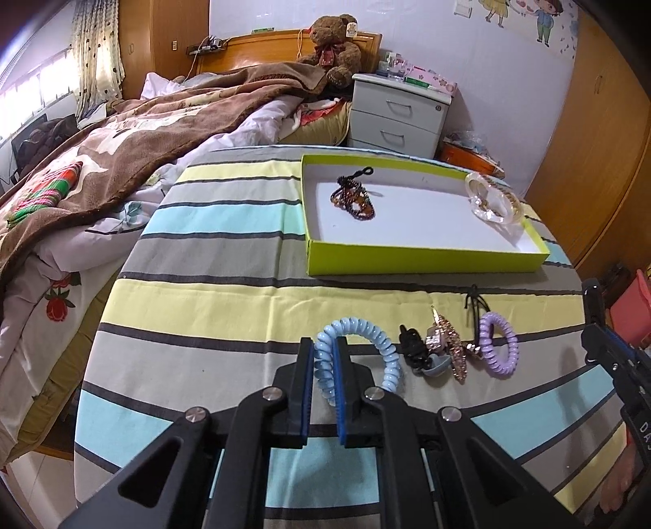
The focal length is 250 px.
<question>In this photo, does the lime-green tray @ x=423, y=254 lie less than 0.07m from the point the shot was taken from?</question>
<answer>no</answer>
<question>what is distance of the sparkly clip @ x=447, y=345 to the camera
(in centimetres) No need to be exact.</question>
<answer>~15cm</answer>
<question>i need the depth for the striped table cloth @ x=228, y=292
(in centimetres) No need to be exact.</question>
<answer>~17cm</answer>
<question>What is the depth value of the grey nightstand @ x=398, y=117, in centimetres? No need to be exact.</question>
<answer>~81cm</answer>
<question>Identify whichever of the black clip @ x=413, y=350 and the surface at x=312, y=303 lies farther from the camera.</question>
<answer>the surface at x=312, y=303</answer>
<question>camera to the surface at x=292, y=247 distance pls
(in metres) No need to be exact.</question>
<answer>~0.21m</answer>
